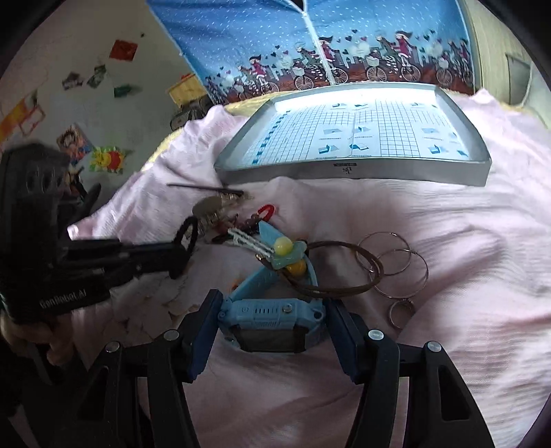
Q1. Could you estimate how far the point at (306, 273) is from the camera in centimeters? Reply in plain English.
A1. The depth at the point at (306, 273) is 12.5 centimeters.

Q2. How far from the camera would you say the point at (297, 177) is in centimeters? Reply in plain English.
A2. The point at (297, 177) is at a depth of 23.0 centimeters.

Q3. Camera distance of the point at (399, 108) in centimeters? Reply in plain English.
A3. Looking through the camera, the point at (399, 108) is about 24.8 centimeters away.

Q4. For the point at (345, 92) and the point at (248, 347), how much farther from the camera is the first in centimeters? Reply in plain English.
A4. The range offset of the point at (345, 92) beyond the point at (248, 347) is 20.7 centimeters.

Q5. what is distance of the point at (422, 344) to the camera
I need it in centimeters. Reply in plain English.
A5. The depth at the point at (422, 344) is 8.9 centimeters.

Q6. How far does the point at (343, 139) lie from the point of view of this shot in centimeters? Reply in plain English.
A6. The point at (343, 139) lies at roughly 25.2 centimeters from the camera.

